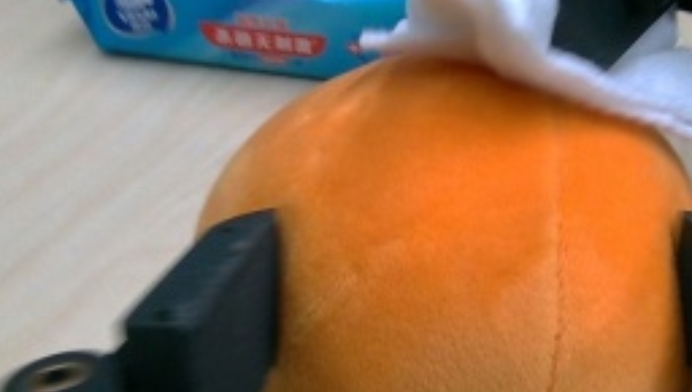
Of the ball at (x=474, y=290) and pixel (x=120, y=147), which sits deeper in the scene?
Pixel (x=120, y=147).
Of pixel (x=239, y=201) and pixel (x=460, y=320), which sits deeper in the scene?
Pixel (x=239, y=201).
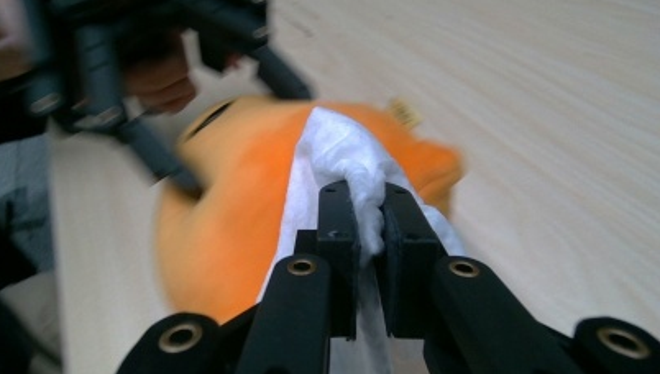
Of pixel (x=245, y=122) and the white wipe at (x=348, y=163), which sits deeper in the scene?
Pixel (x=245, y=122).
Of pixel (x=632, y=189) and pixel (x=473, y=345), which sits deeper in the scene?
Pixel (x=632, y=189).
